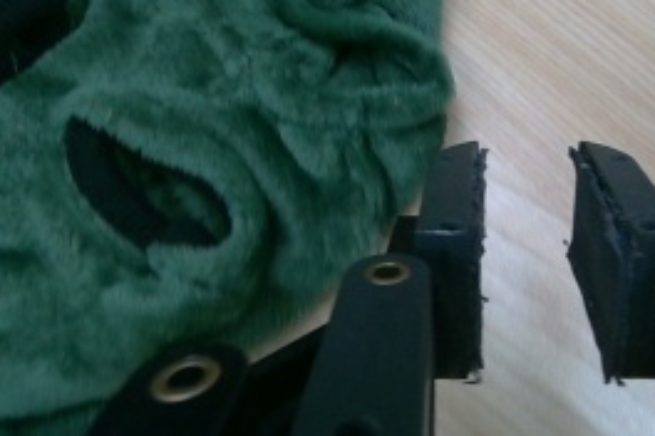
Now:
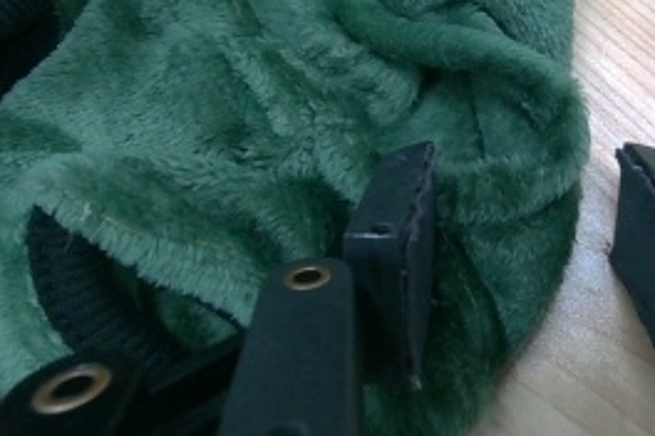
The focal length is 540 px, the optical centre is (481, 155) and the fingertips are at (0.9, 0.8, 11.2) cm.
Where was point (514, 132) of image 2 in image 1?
[402, 79]
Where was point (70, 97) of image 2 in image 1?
[84, 62]
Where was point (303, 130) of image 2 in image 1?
[247, 72]
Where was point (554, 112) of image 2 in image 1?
[426, 66]
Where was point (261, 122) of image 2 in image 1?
[219, 70]
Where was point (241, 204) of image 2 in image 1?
[210, 120]
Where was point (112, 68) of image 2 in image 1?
[115, 42]
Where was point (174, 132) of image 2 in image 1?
[160, 80]
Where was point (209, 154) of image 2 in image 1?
[185, 90]
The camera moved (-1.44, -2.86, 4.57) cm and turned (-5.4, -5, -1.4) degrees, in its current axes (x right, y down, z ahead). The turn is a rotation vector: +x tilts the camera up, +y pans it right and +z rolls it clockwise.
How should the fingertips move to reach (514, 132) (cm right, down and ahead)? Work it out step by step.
Same point in image 1: (402, 79)
Lens distortion: small
With the camera's turn undone = (402, 79) rotated by (5.4, 5, 1.4) degrees = (451, 26)
Parallax in y = 26 - 132 = -106 px
Pixels from centre = 26 - 155 = -129 px
Depth = (focal length * move down - pixels from centre * move ahead) / parallax = (540 * (-2.86) - (-129) * 4.57) / (-106) = (-1544.4 - (-589.53)) / (-106) = -954.87 / (-106) = 9.0 cm
Right of the camera = (x - centre x) * depth / focal length = (514 - 481) * 9.0 / 540 = 0.6 cm
Down from the camera = (y - centre y) * depth / focal length = (132 - 155) * 9.0 / 540 = -0.4 cm
From the fingertips = (right, down, depth) - fingertips = (0.6, -0.4, 9.0) - (0.9, 0.8, 11.2) = (-0.3, -1.2, -2.2) cm
Would closing now pinch that exact spot? no
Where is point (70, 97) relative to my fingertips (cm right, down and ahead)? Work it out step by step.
Same point in image 1: (84, 62)
Lens distortion: small
With the camera's turn undone = (84, 62) rotated by (5.4, 5, 1.4) degrees = (148, 7)
Parallax in y = 7 - 97 = -90 px
Pixels from centre = 7 - 155 = -148 px
Depth = (focal length * move down - pixels from centre * move ahead) / parallax = (540 * (-2.86) - (-148) * 4.57) / (-90) = (-1544.4 - (-676.36)) / (-90) = -868.04 / (-90) = 9.6 cm
Right of the camera = (x - centre x) * depth / focal length = (70 - 481) * 9.6 / 540 = -7.3 cm
Down from the camera = (y - centre y) * depth / focal length = (97 - 155) * 9.6 / 540 = -1.0 cm
From the fingertips = (right, down, depth) - fingertips = (-7.3, -1.0, 9.6) - (0.9, 0.8, 11.2) = (-8.2, -1.8, -1.6) cm
Would closing now pinch that exact spot? no
